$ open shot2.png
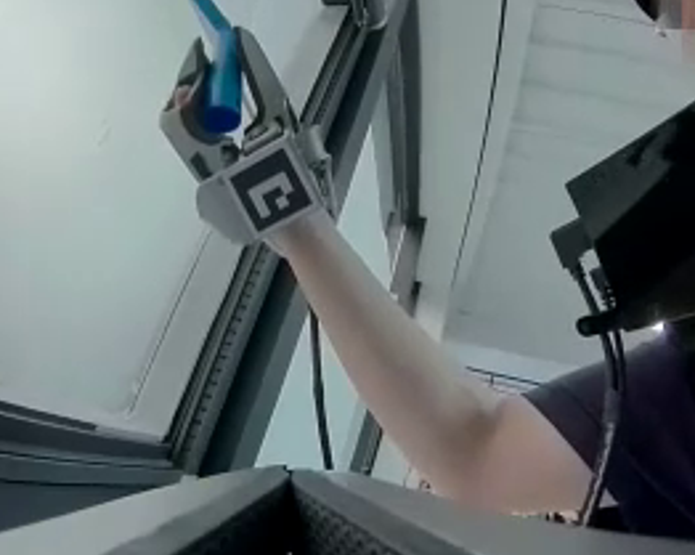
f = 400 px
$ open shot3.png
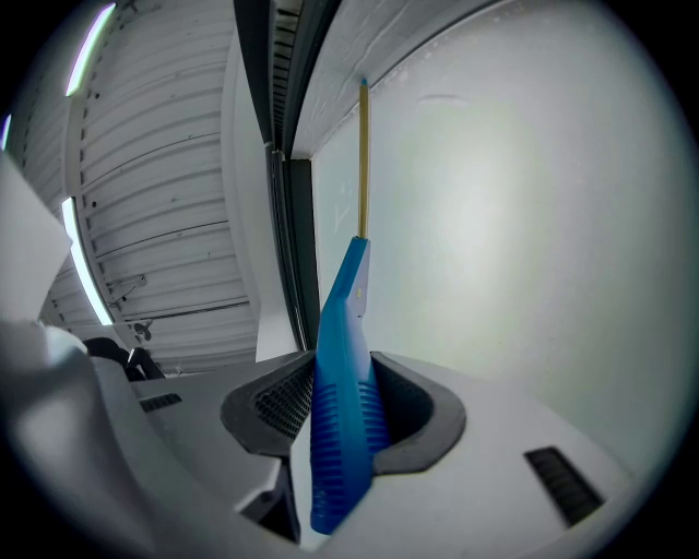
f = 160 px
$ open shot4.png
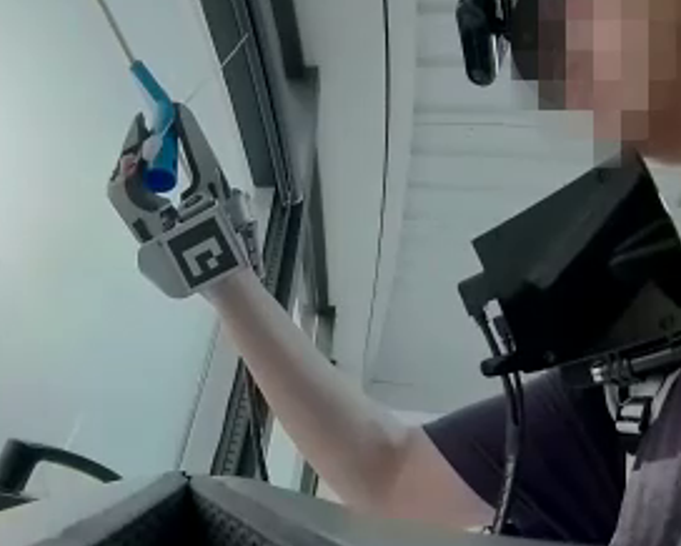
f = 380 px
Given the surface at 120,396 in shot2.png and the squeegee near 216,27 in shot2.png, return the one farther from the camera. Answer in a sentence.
Looking at the surface at 120,396 in shot2.png and the squeegee near 216,27 in shot2.png, the one further back is the surface at 120,396 in shot2.png.

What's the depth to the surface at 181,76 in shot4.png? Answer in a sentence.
Looking through the camera, the surface at 181,76 in shot4.png is about 50.7 centimeters away.

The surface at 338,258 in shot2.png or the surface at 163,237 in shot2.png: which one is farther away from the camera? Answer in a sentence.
Of the surface at 338,258 in shot2.png and the surface at 163,237 in shot2.png, the camera is farther from the surface at 163,237 in shot2.png.

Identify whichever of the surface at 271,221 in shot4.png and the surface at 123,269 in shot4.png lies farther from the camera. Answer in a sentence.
Measured from the camera, the farther of the surface at 271,221 in shot4.png and the surface at 123,269 in shot4.png is the surface at 271,221 in shot4.png.

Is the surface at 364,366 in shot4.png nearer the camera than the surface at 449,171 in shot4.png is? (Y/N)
N

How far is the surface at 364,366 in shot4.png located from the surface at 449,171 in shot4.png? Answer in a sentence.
Taking depth into account, the surface at 364,366 in shot4.png and the surface at 449,171 in shot4.png are 204.2 centimeters apart.

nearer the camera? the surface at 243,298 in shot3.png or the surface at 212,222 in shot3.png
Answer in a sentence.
Comparing the surface at 243,298 in shot3.png and the surface at 212,222 in shot3.png, the smaller distance from the camera belongs to the surface at 212,222 in shot3.png.

